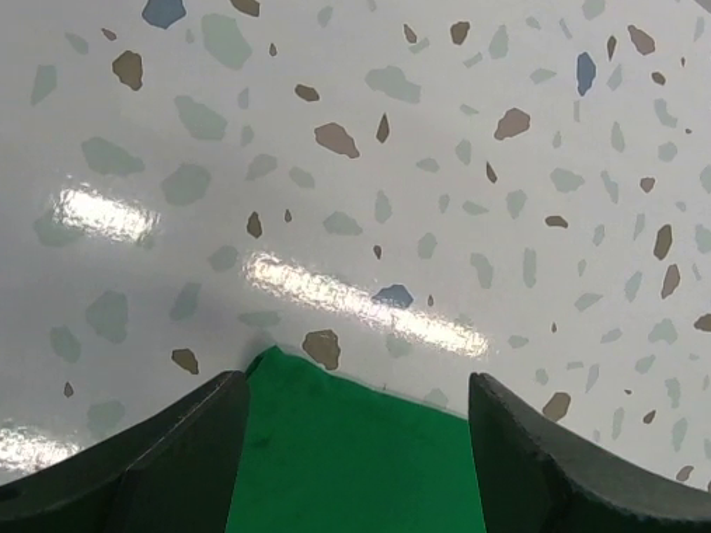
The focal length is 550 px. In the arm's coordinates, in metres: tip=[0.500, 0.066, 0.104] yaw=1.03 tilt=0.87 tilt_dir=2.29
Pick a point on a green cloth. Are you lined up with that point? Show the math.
Green cloth: at (356, 521)
Going straight down, the gripper lands at: (290, 346)
Gap right in the image ≈ 0.030 m
Gap up in the image ≈ -0.080 m
Image right, in the arm's axes = (cos(yaw), sin(yaw)) = (cos(1.03), sin(1.03)) = (0.515, 0.857)
Image up, in the arm's axes = (-sin(yaw), cos(yaw)) = (-0.857, 0.515)
Move = gap right · image right + gap up · image up = 0.030 · (0.515, 0.857) + (-0.080) · (-0.857, 0.515) = (0.084, -0.015) m
New position = tip + move = (0.500, 0.066) + (0.084, -0.015) = (0.584, 0.051) m
Distance to move = √(0.084² + (-0.015)²) = 0.085 m
Lined up (within 0.02 m)? 0.085 ≥ 0.02, so no
